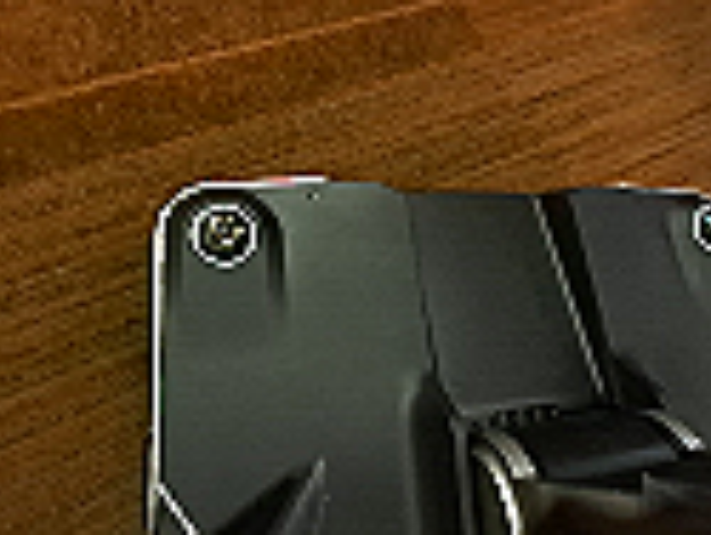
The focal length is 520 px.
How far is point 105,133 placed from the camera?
74.1 centimetres

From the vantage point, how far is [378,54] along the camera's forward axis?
2.811ft

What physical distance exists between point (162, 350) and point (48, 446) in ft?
1.141

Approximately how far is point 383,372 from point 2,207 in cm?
56.2

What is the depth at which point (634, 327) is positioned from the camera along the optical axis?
1.703 ft

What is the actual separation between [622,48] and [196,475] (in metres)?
1.056

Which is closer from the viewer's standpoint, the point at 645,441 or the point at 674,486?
the point at 674,486

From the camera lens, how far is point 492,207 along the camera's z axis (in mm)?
577

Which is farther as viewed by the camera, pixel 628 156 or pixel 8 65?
pixel 628 156

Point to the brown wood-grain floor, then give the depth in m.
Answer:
(48, 321), 0.679 m

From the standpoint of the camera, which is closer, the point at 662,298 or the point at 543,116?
the point at 662,298

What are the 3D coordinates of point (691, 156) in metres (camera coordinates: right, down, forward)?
(0.658, -0.218, 0.959)

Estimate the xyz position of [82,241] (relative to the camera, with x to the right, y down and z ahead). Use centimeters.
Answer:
(-35.5, -3.4, 70.6)

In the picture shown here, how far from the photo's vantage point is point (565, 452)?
0.378 m

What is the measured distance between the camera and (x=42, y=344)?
671 mm

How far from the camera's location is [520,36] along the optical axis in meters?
0.934

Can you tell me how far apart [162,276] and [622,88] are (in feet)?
3.043

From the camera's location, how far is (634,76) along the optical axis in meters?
0.973
